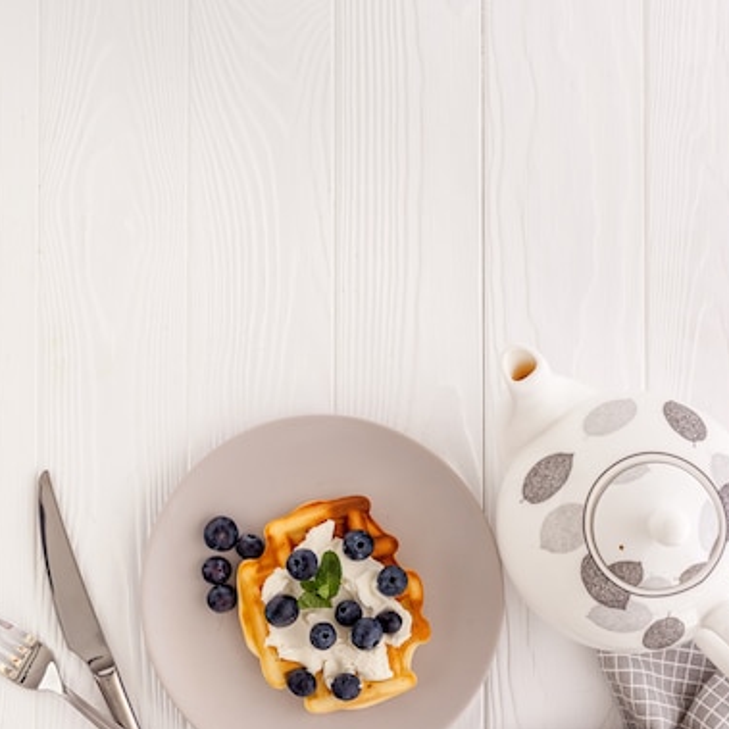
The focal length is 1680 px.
1. Depth to the belgian waffle at pixel [277, 558], please.
A: 50.6 centimetres B: 93.1 centimetres
B
2. Depth to the white teapot at pixel [631, 524], please.
A: 118.9 centimetres B: 83.4 centimetres C: 169.7 centimetres D: 242.1 centimetres
B
3. Depth to the gray ceramic plate at pixel [272, 493], please.
A: 95.8 centimetres B: 138.5 centimetres
A
4. What gripper opening do I need for the belgian waffle at pixel [277, 558]?
A: 100.7 centimetres B: 23.6 centimetres C: 48.8 centimetres D: 11.4 centimetres
D
